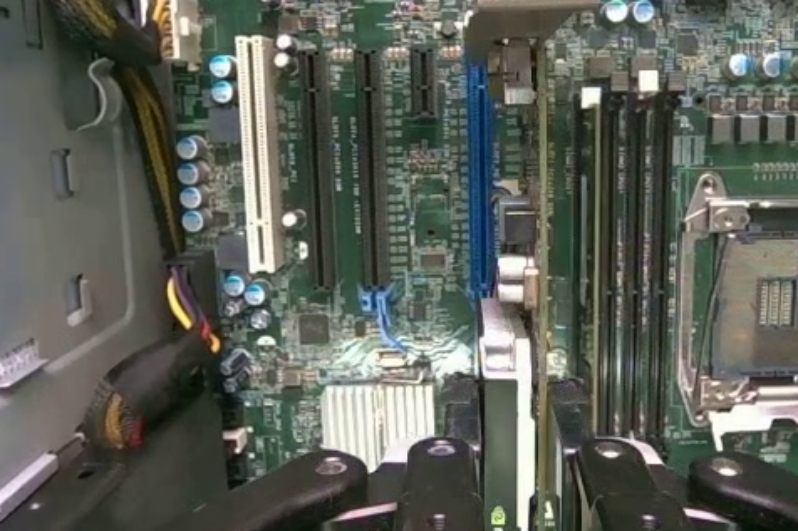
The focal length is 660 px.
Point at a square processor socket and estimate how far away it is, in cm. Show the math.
Pixel: (778, 299)
Edge pixels: (775, 375), (782, 233)
Size in pixels = sqrt((782 - 775)**2 + (375 - 233)**2) = 142 px
Actual size ~ 5.8 cm
Distance from the camera = focal length * actual size / size in pixels = 660 * 5.8 / 142 = 27.0 cm
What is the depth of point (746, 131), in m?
0.246
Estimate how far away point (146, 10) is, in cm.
21.6
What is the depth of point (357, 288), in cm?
25.8
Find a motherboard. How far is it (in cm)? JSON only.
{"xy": [721, 149], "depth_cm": 25.3}
